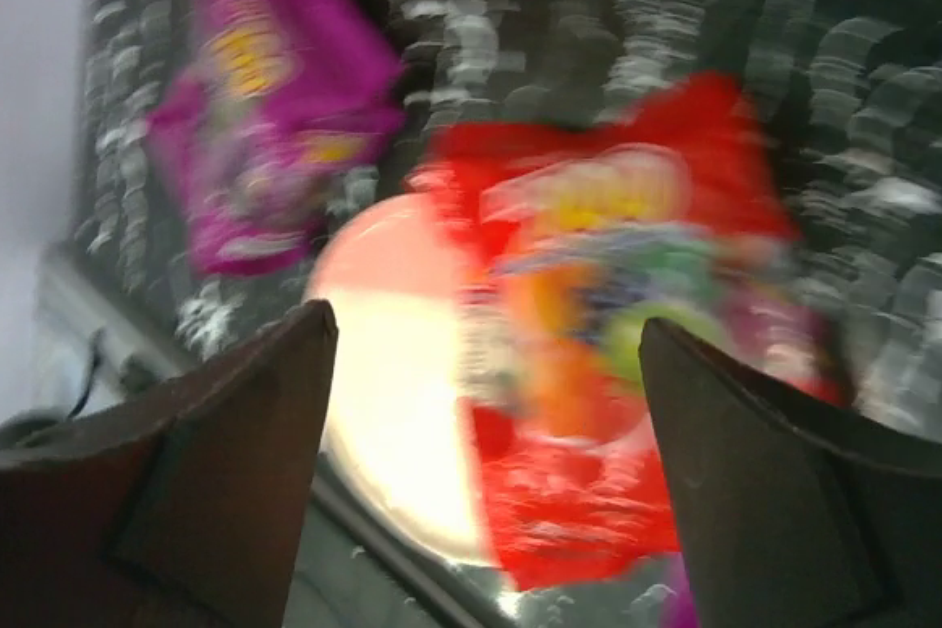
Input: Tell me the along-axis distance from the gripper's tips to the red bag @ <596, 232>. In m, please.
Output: Approximately 0.068 metres.
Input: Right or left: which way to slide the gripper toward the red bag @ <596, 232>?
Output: The answer is right.
